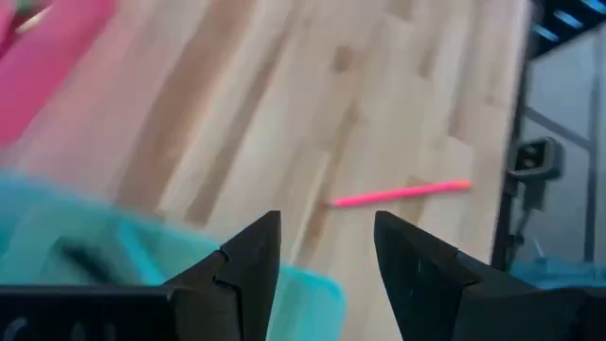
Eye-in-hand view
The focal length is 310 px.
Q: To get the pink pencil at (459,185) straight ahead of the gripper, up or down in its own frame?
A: Down.
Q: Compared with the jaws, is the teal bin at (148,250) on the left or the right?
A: Left.
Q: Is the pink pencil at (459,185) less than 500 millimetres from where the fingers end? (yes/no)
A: Yes.
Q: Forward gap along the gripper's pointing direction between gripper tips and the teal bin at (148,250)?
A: Roughly 12.1 centimetres.
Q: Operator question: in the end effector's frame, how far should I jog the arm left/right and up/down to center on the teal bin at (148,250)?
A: Left by 14.2 centimetres, then down by 9.2 centimetres.
